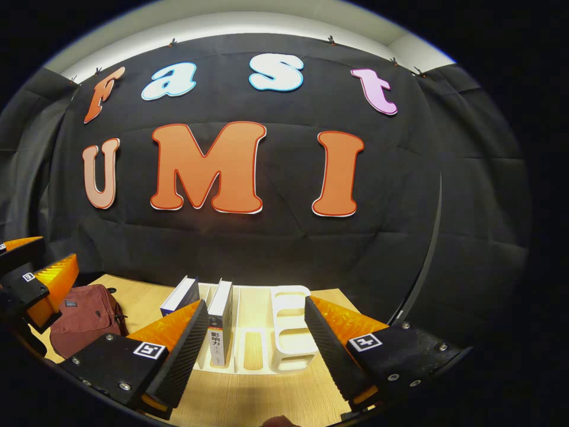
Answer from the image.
Camera-to-spot at (319, 128) range? A rough figure will do.
=> 0.52m
what depth is the spot at (213, 110) at
A rough figure will do.
=> 0.47m
the depth at the spot at (407, 224)? A rough figure will do.
=> 0.65m
how far between the spot at (407, 224) and the spot at (213, 110)
A rough figure will do.
=> 0.82m
Is the spot at (182, 194) less than 0.6m out from the lens? (Y/N)
=> Y
What is the depth value of the spot at (352, 150)? A rough figure will do.
=> 0.55m
I want to know how far the spot at (265, 191) is from the spot at (157, 209). A rough figure will do.
=> 0.35m
What's the distance to the spot at (265, 191) from the camera position? A rough figure will do.
=> 0.54m
